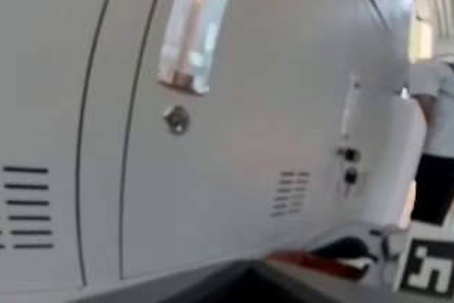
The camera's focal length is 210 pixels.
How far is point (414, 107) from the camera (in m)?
0.50
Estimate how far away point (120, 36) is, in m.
0.12
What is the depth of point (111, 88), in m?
0.12
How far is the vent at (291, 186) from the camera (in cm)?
29.2
